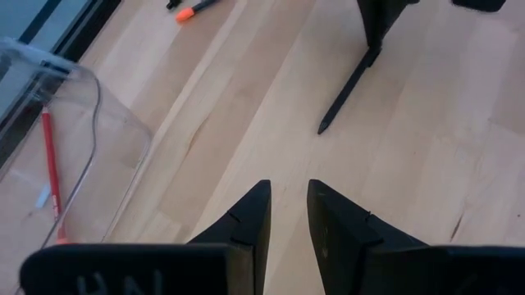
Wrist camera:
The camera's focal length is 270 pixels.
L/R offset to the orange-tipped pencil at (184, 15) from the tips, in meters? Left: 0.114 m.
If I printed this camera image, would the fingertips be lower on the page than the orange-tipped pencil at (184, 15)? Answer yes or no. Yes.
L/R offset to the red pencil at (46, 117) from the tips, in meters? Left: 0.274 m.
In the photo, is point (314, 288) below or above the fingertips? Below.
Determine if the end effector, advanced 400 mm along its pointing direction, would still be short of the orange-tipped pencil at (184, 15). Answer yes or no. No.
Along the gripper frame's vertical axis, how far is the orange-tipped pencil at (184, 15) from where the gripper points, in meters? Up: 0.103 m.
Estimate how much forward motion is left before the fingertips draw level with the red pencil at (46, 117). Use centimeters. 21.3 cm.
